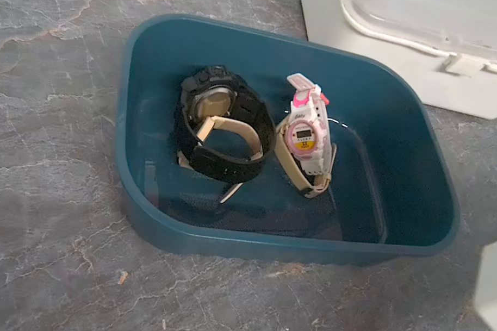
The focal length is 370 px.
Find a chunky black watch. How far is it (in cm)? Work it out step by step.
Position in the image: (216, 93)
Edge pixels: (192, 75), (252, 178)
Apparent size = √((252 − 192)² + (178 − 75)²) = 119 px
Actual size ≈ 8.3 cm
Distance = focal length × actual size / apparent size = 370 × 8.3 / 119 = 25.8 cm
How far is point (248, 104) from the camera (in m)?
0.29
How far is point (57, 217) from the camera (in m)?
0.25
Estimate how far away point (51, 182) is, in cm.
25.7
